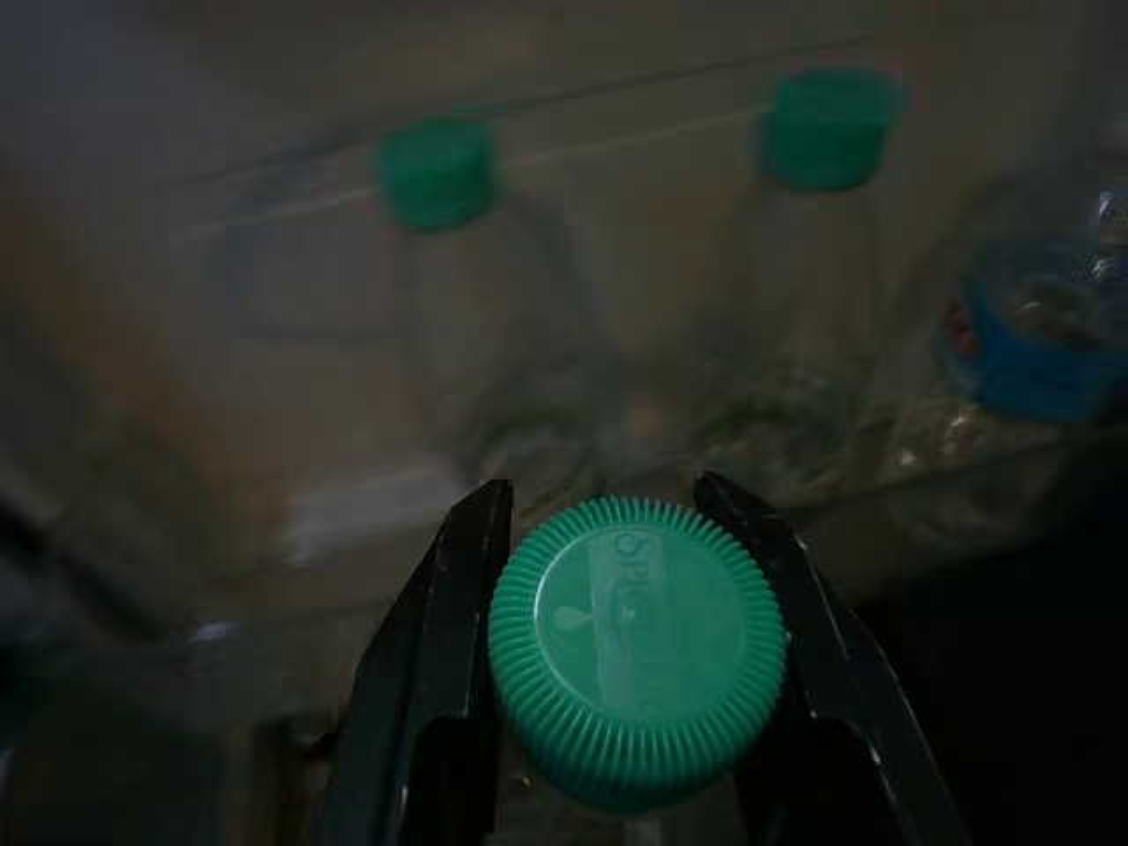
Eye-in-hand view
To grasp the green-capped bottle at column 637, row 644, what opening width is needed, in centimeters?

2.9 cm

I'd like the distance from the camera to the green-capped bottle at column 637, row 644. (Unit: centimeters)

6.9 cm

